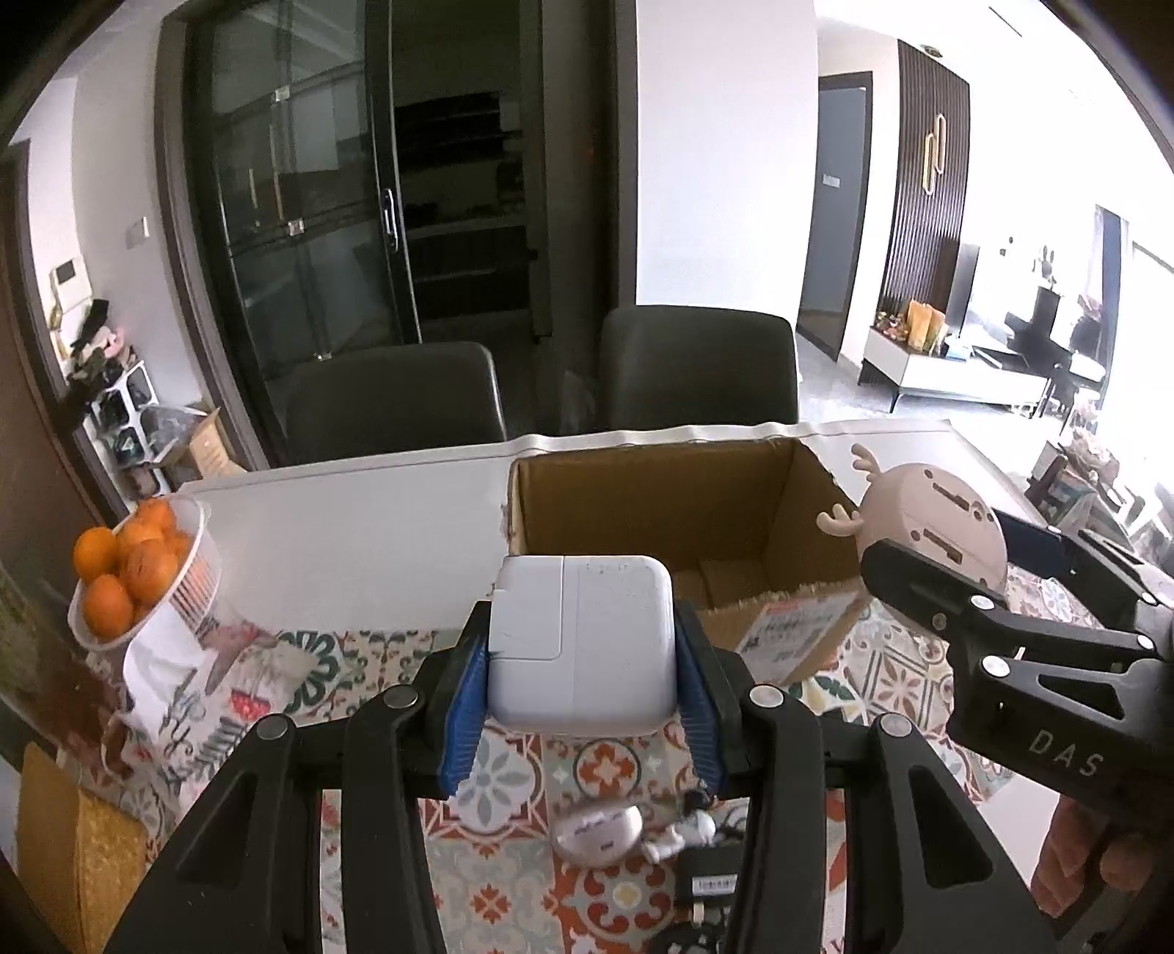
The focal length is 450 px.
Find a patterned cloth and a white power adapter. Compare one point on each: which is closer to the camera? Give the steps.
Patterned cloth: pixel (514, 778), depth: about 28.5 cm
White power adapter: pixel (580, 644), depth: about 9.7 cm
Comparison: 9.7 < 28.5
Closer to the camera: white power adapter
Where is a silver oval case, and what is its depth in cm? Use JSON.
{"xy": [597, 845], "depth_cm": 22.5}
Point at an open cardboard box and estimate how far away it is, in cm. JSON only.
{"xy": [682, 514], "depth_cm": 36.8}
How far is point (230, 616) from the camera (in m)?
0.379
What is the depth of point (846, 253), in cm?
277.2
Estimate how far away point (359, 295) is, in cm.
125.9
